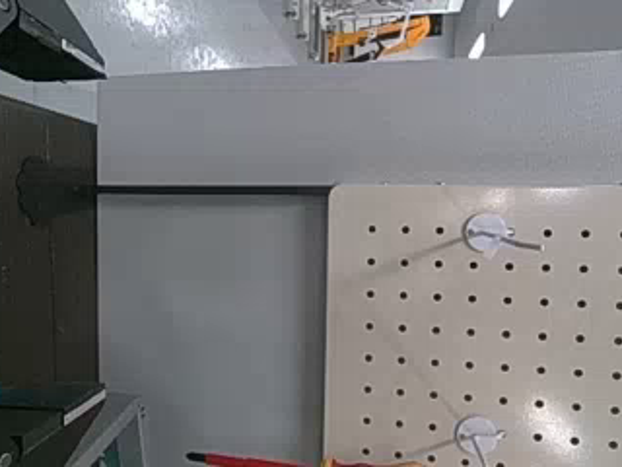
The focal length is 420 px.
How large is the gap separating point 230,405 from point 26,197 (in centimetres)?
27.8

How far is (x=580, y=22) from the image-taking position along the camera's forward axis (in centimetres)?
174.6

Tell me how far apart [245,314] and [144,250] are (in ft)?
0.422

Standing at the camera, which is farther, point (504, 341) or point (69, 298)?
point (69, 298)

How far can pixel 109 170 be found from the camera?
0.438m

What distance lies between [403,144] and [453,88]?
6.6 cm

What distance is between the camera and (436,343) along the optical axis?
368 mm

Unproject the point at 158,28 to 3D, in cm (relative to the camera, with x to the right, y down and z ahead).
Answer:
(-49.5, -66.7, 136.5)

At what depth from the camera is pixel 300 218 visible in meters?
0.414

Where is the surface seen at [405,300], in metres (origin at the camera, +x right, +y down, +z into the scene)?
(0.083, 0.059, 0.371)

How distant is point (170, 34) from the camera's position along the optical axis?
1421 mm

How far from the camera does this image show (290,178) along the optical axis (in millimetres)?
403

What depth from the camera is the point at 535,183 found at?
1.213 feet

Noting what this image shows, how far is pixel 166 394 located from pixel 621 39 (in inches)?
83.78

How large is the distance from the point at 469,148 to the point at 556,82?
0.091 meters

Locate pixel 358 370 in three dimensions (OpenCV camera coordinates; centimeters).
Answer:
(4.3, 12.4, 38.0)

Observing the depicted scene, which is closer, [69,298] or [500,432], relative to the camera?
[500,432]

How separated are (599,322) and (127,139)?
46.7 centimetres

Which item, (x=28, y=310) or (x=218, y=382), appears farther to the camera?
(x=218, y=382)

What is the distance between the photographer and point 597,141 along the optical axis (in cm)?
36.1

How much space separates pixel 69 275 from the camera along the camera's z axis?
42.1cm

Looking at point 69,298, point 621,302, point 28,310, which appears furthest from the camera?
point 69,298

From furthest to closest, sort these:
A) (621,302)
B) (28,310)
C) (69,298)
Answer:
(69,298) > (28,310) > (621,302)
